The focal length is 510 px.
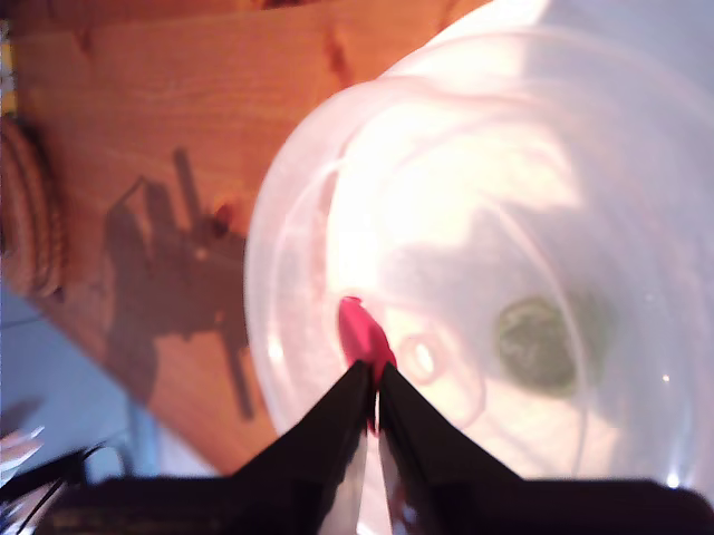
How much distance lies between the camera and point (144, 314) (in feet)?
1.40

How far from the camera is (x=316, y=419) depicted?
0.317 feet

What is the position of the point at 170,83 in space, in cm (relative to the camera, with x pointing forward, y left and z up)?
(33.2, 12.6, 12.1)

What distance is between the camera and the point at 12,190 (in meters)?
0.51

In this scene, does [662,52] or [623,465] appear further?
[623,465]

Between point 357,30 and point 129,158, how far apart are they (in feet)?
0.81

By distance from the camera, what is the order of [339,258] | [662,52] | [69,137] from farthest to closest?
[69,137], [339,258], [662,52]

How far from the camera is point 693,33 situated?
0.13 meters

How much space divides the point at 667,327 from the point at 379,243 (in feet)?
0.36

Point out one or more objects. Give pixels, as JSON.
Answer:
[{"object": "capsule", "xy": [363, 334]}]

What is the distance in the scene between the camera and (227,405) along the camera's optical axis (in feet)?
1.18

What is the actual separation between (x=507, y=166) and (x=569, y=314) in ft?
0.18

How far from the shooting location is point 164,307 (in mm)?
398

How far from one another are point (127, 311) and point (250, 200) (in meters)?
0.22

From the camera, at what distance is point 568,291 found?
0.17m

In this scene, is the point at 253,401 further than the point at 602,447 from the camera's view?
Yes

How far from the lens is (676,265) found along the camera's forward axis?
0.484ft

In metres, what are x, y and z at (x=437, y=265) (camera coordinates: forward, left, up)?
(0.198, -0.029, 0.001)
